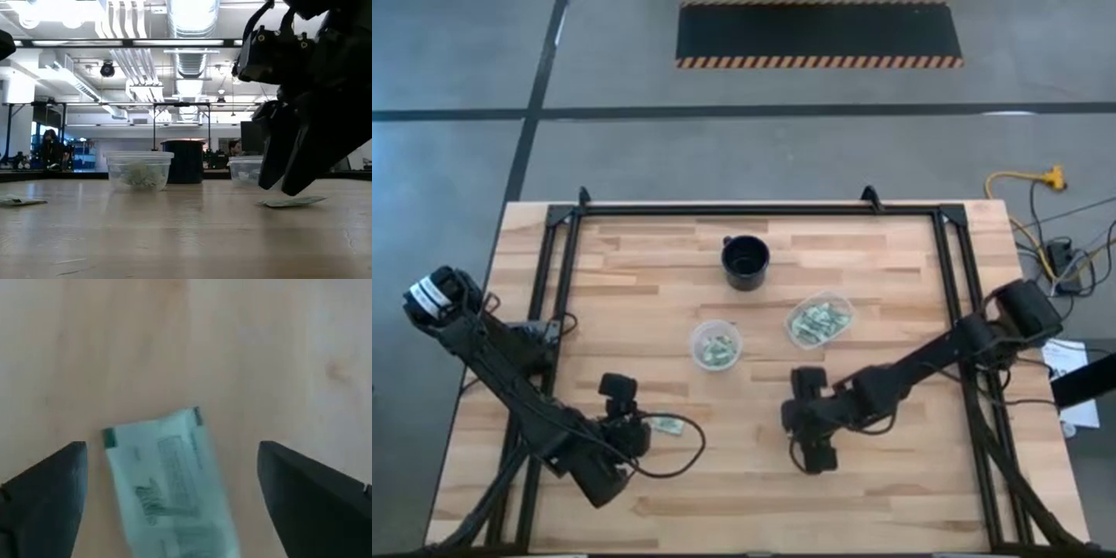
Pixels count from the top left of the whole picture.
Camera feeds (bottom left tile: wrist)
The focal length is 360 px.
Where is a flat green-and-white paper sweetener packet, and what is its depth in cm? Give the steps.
Pixel: (172, 501)
Edges: (122, 522), (226, 497)
Apparent span = √((226 - 122)² + (522 - 497)²) = 107 px
Actual span ≈ 3.5 cm
Distance = focal length × actual span / apparent span = 360 × 3.5 / 107 = 11.8 cm
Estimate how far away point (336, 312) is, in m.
0.129
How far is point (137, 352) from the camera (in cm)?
12.6
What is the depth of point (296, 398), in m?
0.124
